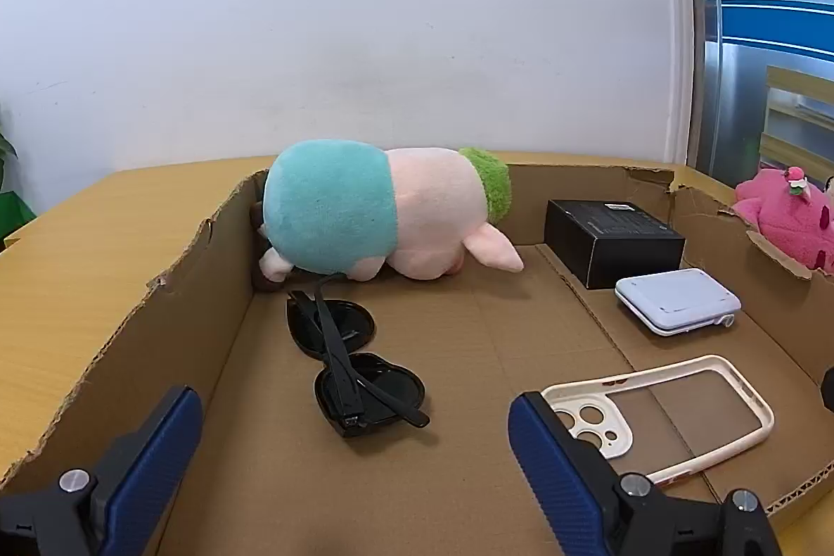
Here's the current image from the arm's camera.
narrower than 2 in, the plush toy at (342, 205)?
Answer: No.
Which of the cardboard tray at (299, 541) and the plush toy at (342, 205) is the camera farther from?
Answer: The plush toy.
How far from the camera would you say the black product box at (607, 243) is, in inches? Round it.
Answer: 11 in.
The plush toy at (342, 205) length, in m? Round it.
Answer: 0.18 m.
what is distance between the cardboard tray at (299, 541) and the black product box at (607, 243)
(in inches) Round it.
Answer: 11 in.
